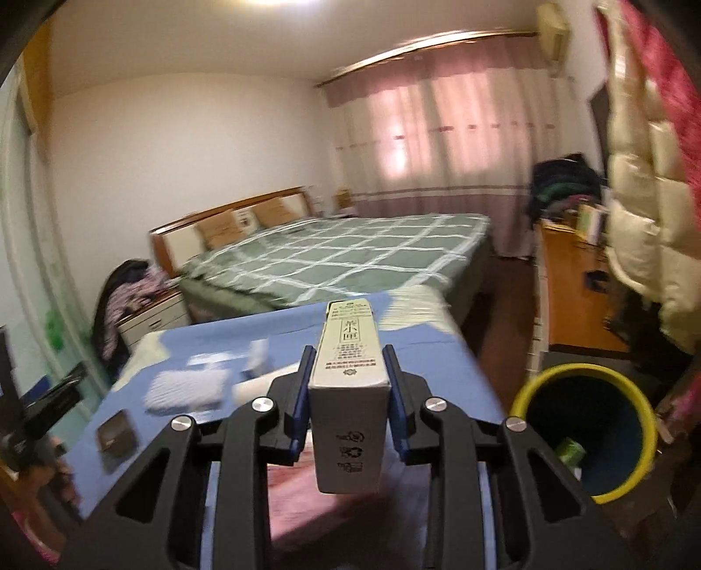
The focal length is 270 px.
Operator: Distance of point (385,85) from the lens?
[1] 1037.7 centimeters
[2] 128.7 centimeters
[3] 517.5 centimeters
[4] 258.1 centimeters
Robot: 4
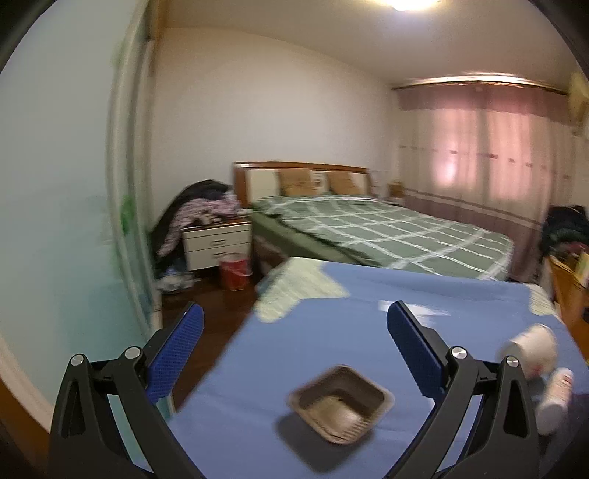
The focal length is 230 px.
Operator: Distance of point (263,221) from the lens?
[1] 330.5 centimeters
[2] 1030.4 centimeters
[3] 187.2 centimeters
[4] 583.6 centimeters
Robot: 3
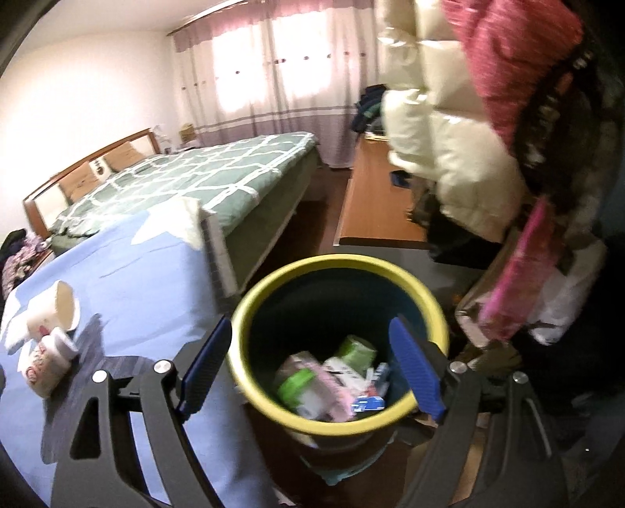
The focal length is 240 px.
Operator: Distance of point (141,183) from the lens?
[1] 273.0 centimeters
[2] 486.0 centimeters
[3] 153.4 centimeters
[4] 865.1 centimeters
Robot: 3
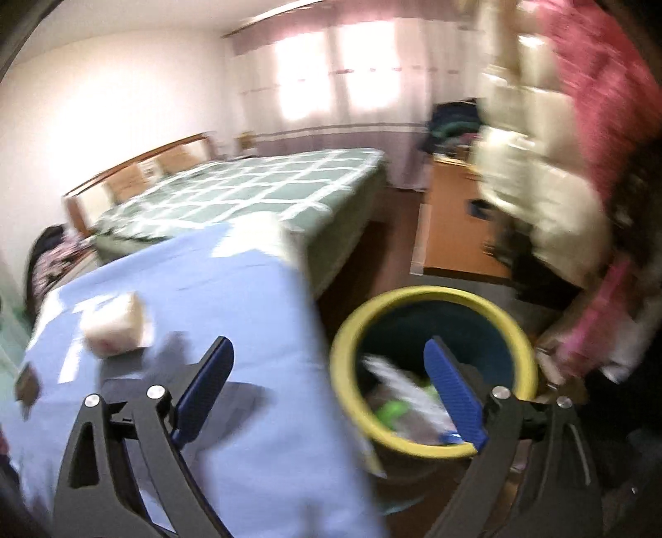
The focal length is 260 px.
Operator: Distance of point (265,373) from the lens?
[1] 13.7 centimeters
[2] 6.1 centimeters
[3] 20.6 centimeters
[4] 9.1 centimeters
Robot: 3
